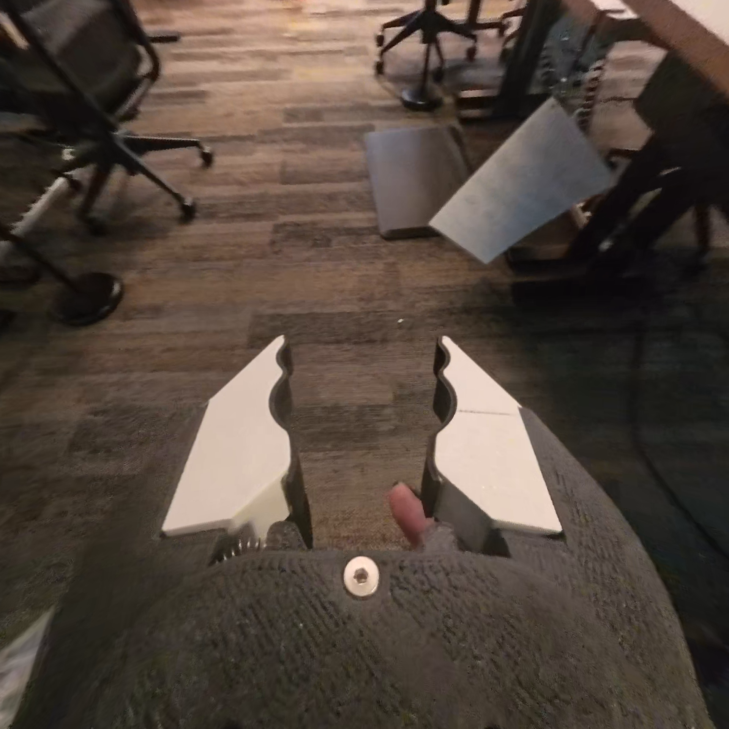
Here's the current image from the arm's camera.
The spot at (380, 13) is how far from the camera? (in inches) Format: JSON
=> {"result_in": 93.9}
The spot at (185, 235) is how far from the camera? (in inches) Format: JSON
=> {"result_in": 52.9}
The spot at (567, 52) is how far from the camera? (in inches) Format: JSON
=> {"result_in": 62.0}
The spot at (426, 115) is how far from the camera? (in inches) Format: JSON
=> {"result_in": 67.7}
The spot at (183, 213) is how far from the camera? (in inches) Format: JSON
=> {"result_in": 55.2}
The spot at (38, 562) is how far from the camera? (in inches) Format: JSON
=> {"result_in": 31.7}
